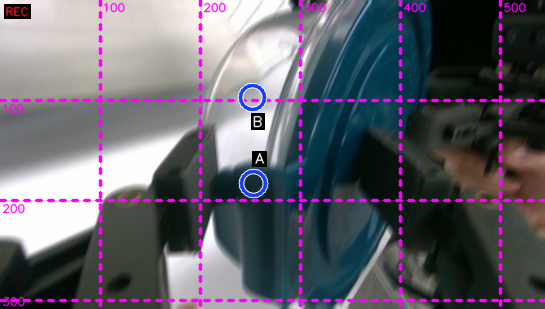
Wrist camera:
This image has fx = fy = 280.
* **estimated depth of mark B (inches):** 4
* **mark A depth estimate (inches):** 3
